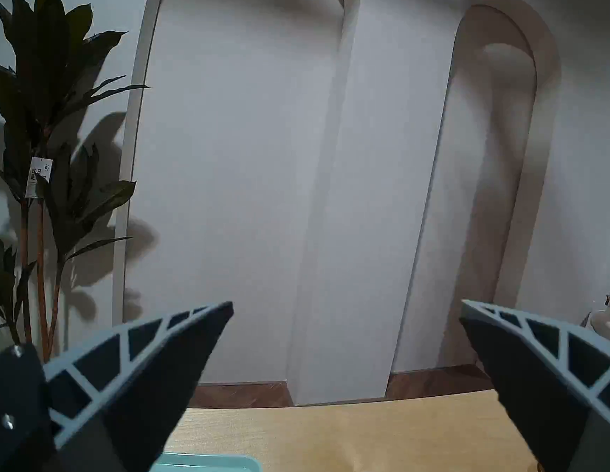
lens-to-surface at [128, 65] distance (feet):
4
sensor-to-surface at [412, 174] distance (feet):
5
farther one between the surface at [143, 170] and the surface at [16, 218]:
surface at [143, 170]
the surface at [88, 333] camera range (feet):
4
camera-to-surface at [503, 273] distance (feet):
7
